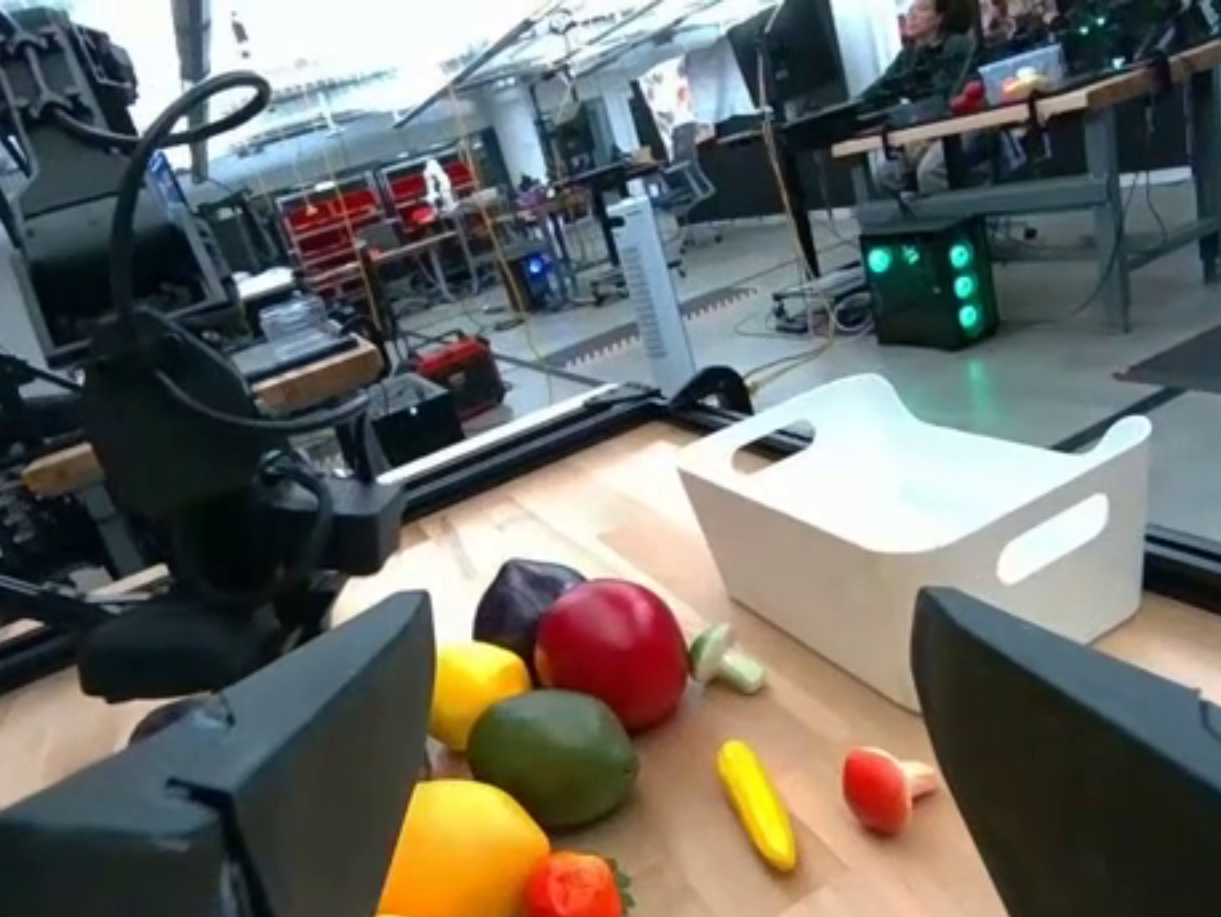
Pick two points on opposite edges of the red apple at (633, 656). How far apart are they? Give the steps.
Real size ≈ 7.0 cm
Endpoints: (548, 607), (684, 686)
Size in pixels = sqrt((684 - 548)^2 + (686 - 607)^2) = 157 px
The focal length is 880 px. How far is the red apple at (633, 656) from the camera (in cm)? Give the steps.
Distance = focal length * real size / size in pixels = 880 * 7.0 / 157 = 39.2 cm
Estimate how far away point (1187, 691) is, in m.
0.075
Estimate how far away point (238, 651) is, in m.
0.354
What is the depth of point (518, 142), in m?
4.967
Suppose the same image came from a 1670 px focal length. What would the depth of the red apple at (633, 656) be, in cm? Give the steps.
Distance = focal length * real size / size in pixels = 1670 * 7.0 / 157 = 74.5 cm
